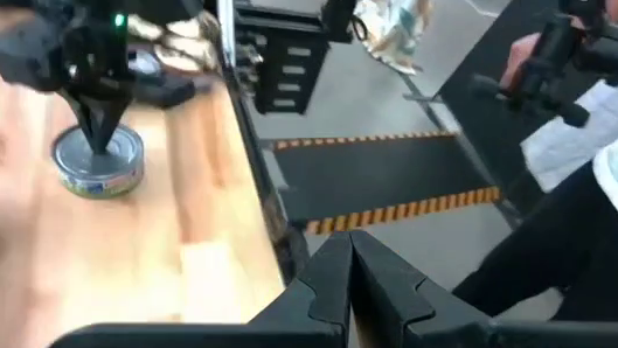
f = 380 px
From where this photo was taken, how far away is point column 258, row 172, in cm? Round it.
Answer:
Approximately 48 centimeters
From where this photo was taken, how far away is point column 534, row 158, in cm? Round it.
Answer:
Approximately 164 centimeters
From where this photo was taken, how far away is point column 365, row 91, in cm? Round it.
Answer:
Approximately 219 centimeters
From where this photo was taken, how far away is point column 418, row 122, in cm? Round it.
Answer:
Approximately 214 centimeters
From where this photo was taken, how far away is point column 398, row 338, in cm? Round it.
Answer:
Approximately 6 centimeters
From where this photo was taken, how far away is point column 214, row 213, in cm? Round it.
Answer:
Approximately 42 centimeters
